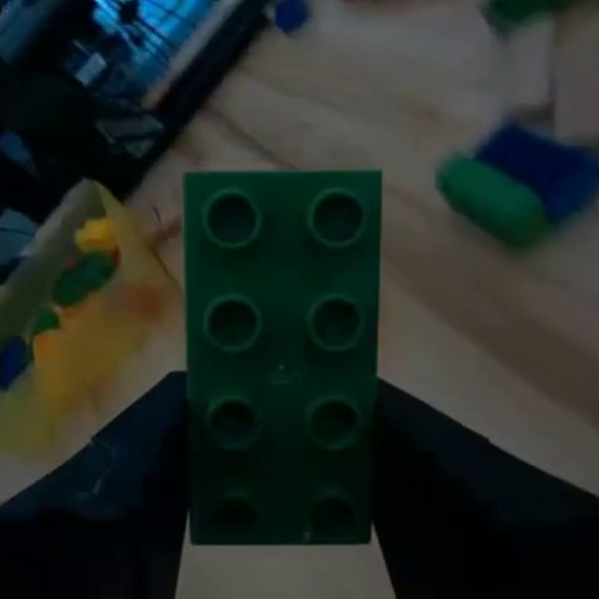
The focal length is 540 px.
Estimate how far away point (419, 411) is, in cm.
8.7
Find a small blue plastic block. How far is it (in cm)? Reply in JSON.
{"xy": [558, 167], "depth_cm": 27.8}
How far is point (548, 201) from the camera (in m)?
0.273
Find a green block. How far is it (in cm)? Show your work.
Position in the image: (282, 226)
Opposite edges: (282, 172), (282, 543)
Size in the image = 543 - 172 = 371 px
Actual size ≈ 6.3 cm
Depth = focal length × actual size / size in the image = 540 × 6.3 / 371 = 9.2 cm
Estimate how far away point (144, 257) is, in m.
0.521
